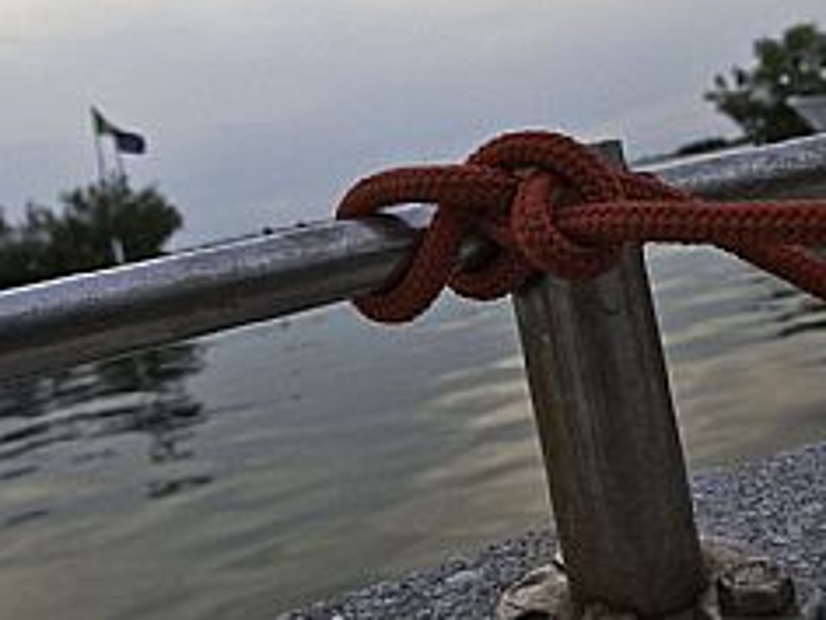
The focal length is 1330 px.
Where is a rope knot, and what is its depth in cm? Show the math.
Pixel: (498, 215)
Edges: (355, 299), (631, 176)
Span in pixels = sqrt((631 - 355)^2 + (299 - 176)^2) = 302 px
Real span ≈ 10.9 cm
Depth = focal length * real span / span in pixels = 1330 * 10.9 / 302 = 48.0 cm
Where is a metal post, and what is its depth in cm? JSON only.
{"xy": [628, 502], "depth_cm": 48.7}
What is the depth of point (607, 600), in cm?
49.1
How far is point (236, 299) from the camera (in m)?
0.464
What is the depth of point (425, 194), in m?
0.478
